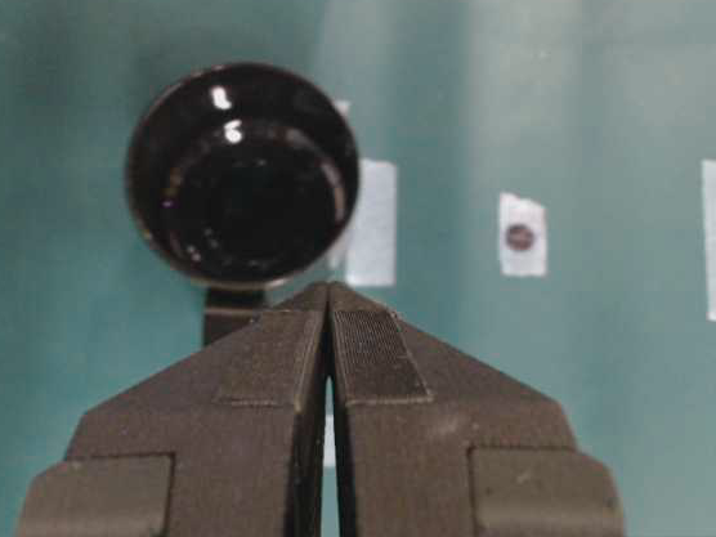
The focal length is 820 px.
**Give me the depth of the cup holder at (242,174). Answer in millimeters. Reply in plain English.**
Roughly 299 millimeters from the viewpoint.

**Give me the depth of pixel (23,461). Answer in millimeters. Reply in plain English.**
Roughly 290 millimeters from the viewpoint.

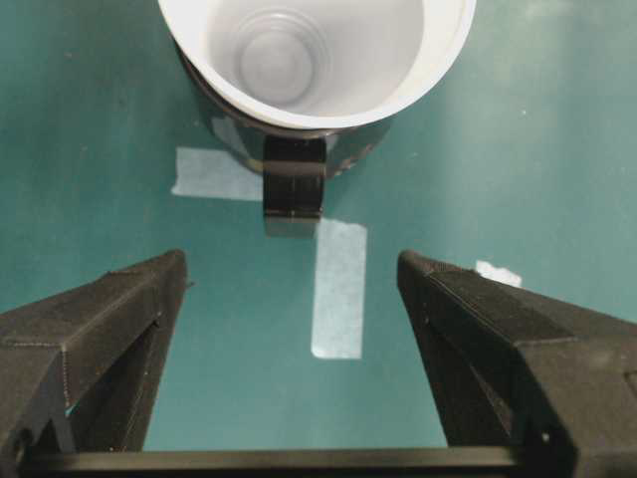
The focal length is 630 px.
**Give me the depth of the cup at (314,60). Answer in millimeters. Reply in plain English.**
Roughly 228 millimeters from the viewpoint.

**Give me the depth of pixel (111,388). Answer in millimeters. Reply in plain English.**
Roughly 121 millimeters from the viewpoint.

